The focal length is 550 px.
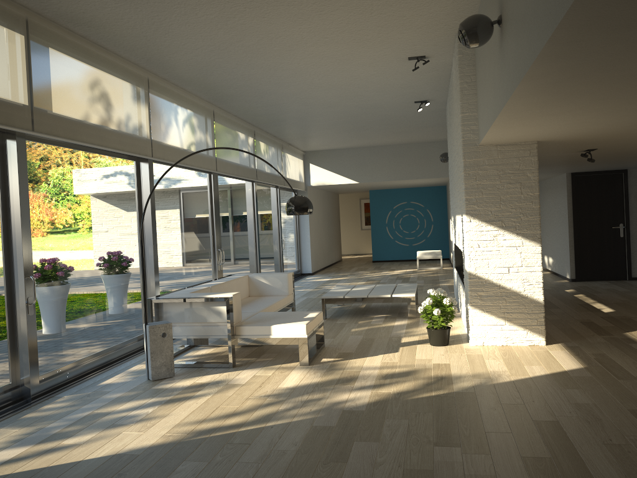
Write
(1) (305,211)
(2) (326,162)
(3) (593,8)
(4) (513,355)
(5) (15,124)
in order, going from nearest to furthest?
(3) (593,8), (5) (15,124), (4) (513,355), (1) (305,211), (2) (326,162)

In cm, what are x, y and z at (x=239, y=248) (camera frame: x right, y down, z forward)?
(-128, 27, 898)

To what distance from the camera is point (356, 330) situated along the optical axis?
6473 millimetres

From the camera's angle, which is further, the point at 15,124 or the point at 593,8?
the point at 15,124

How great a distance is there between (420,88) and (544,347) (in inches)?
154

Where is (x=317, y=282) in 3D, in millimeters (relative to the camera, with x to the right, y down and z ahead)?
(-20, 1094, 11848)

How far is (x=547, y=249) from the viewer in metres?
11.7

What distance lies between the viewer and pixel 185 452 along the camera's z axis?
3158mm

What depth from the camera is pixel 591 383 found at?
4051 mm

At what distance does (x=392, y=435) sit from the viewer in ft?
10.7

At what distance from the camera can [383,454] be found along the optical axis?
3.01m

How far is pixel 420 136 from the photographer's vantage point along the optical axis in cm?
1201

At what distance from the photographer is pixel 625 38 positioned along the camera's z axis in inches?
87.3

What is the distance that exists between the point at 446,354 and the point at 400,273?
789 cm

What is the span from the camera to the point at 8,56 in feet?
13.4

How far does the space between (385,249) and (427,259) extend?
1.27 metres

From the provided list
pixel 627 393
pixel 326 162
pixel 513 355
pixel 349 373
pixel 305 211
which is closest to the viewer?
pixel 627 393

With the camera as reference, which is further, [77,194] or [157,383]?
[77,194]

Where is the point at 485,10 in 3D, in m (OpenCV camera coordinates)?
(1.29, -1.71, 4.26)

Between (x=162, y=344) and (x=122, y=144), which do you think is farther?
(x=122, y=144)

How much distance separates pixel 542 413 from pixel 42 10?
4684 millimetres

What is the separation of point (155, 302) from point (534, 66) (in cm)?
388

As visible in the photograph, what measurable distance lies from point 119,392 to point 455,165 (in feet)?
14.7
